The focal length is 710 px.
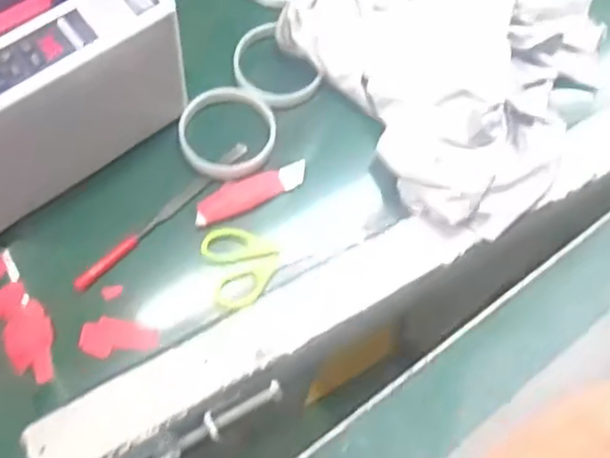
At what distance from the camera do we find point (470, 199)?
577mm

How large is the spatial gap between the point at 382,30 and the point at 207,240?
0.818ft

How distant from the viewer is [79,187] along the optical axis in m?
0.582

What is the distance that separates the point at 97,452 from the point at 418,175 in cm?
32.0

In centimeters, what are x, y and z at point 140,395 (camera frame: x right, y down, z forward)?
(-12.3, 12.1, 53.6)

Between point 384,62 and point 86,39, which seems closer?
point 86,39

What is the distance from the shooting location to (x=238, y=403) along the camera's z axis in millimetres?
552

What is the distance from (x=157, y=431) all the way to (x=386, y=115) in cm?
30.9

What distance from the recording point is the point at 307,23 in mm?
630

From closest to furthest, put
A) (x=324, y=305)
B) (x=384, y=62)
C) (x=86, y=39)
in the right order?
1. (x=86, y=39)
2. (x=324, y=305)
3. (x=384, y=62)

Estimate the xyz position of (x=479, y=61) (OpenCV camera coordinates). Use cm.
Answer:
(14.8, -14.5, 61.2)

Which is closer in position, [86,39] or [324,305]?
[86,39]

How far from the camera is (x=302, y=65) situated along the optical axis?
2.140 ft

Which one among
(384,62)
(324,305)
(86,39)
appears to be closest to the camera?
(86,39)

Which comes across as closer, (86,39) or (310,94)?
(86,39)

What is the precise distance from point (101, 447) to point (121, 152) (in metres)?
0.231

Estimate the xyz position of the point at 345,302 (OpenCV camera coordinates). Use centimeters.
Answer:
(2.9, 5.5, 57.2)

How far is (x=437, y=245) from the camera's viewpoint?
59.3cm

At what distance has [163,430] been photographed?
52.7 cm

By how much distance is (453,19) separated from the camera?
2.119ft

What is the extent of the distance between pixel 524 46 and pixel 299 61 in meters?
0.199

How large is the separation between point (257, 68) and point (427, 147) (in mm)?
177

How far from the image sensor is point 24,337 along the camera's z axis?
0.546 metres
